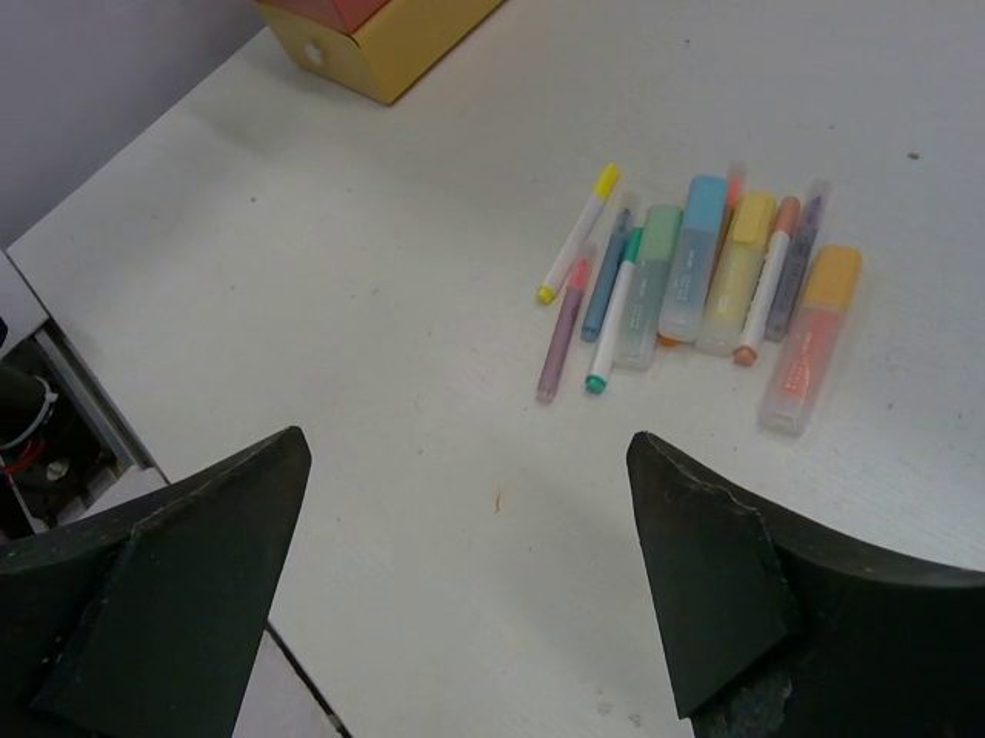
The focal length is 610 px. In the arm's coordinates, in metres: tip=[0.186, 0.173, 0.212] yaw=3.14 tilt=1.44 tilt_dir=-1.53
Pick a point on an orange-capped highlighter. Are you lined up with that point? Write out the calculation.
Orange-capped highlighter: pixel (794, 385)
Going straight down, the gripper lands at: (593, 600)
Offset right in the image ≈ 0.119 m
Offset up in the image ≈ 0.101 m
Image right, in the arm's axes = (cos(yaw), sin(yaw)) = (cos(3.14), sin(3.14)) = (-1.000, 0.002)
Image up, in the arm's axes = (-sin(yaw), cos(yaw)) = (-0.002, -1.000)
Move = offset right · image right + offset up · image up = 0.119 · (-1.000, 0.002) + 0.101 · (-0.002, -1.000) = (-0.119, -0.101) m
Goal = tip + move = (0.186, 0.173) + (-0.119, -0.101) = (0.067, 0.072) m
Distance to move = √((-0.119)² + (-0.101)²) = 0.156 m
Lined up (within 0.02 m)? 0.156 ≥ 0.02, so no
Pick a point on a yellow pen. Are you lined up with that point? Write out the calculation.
Yellow pen: pixel (744, 252)
Going straight down, the gripper lands at: (593, 600)
Offset right in the image ≈ 0.112 m
Offset up in the image ≈ 0.193 m
Image right, in the arm's axes = (cos(yaw), sin(yaw)) = (cos(3.14), sin(3.14)) = (-1.000, 0.002)
Image up, in the arm's axes = (-sin(yaw), cos(yaw)) = (-0.002, -1.000)
Move = offset right · image right + offset up · image up = 0.112 · (-1.000, 0.002) + 0.193 · (-0.002, -1.000) = (-0.112, -0.193) m
Goal = tip + move = (0.186, 0.173) + (-0.112, -0.193) = (0.074, -0.020) m
Distance to move = √((-0.112)² + (-0.193)²) = 0.223 m
Lined up (within 0.02 m)? 0.223 ≥ 0.02, so no
